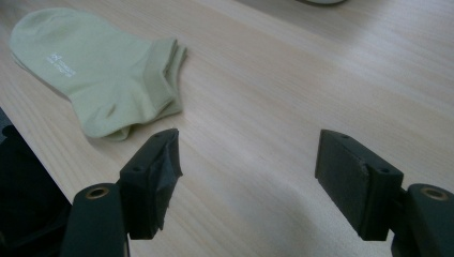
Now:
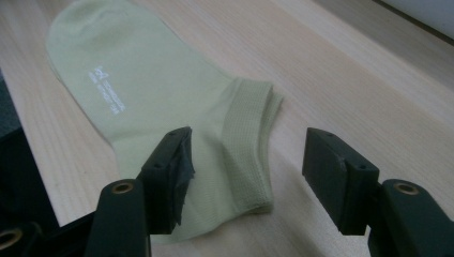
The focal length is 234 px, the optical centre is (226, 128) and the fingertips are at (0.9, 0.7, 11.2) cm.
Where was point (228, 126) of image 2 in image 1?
[148, 67]
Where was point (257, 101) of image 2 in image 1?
[165, 49]
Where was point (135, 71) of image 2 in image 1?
[82, 50]
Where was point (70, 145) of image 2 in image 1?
[36, 105]
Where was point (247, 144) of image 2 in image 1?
[157, 69]
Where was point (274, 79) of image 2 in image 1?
[182, 40]
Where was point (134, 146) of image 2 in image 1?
[84, 93]
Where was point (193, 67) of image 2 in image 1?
[124, 41]
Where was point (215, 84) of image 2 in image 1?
[140, 48]
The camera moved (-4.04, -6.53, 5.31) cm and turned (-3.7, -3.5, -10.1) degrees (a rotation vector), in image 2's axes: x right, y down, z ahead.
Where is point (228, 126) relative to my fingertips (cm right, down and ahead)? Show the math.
In image 1: (148, 67)
Lens distortion: small
Without the rotation = (148, 67) rotated by (3.7, 3.5, 10.1) degrees = (175, 40)
Disparity in y = 40 − 126 = -86 px
Pixels from centre = 40 − 128 = -88 px
Depth = (focal length × move down − pixels from centre × move ahead) / disparity = (234 × (-6.53) − (-88) × 5.31) / (-86) = (-1528.02 − (-467.28)) / (-86) = -1060.74 / (-86) = 12.3 cm
Right of the camera = (x − centre x) × depth / focal length = (228 − 226) × 12.3 / 234 = 0.1 cm
Down from the camera = (y − centre y) × depth / focal length = (126 − 128) × 12.3 / 234 = -0.1 cm
From the fingertips = (right, down, depth) − fingertips = (0.1, -0.1, 12.3) − (0.9, 0.7, 11.2) = (-0.8, -0.8, 1.1) cm
Is that point where the fingertips would close? maybe
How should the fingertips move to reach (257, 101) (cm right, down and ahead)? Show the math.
In image 1: (165, 49)
Lens distortion: small
Without the rotation = (165, 49) rotated by (3.7, 3.5, 10.1) degrees = (195, 24)
Disparity in y = 24 − 101 = -77 px
Pixels from centre = 24 − 128 = -104 px
Depth = (focal length × move down − pixels from centre × move ahead) / disparity = (234 × (-6.53) − (-104) × 5.31) / (-77) = (-1528.02 − (-552.24)) / (-77) = -975.78 / (-77) = 12.7 cm
Right of the camera = (x − centre x) × depth / focal length = (257 − 226) × 12.7 / 234 = 1.7 cm
Down from the camera = (y − centre y) × depth / focal length = (101 − 128) × 12.7 / 234 = -1.5 cm
From the fingertips = (right, down, depth) − fingertips = (1.7, -1.5, 12.7) − (0.9, 0.7, 11.2) = (0.8, -2.2, 1.5) cm
Is that point where the fingertips would close? no
